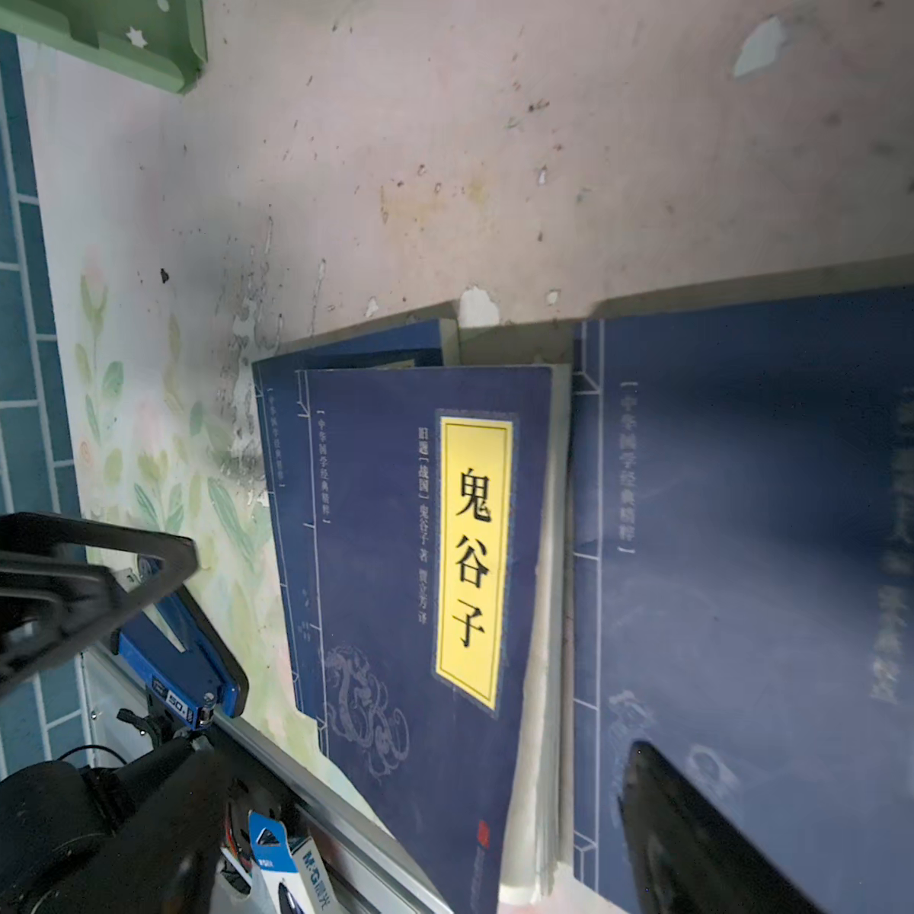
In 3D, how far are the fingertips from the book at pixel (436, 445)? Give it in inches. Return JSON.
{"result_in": 4.4}
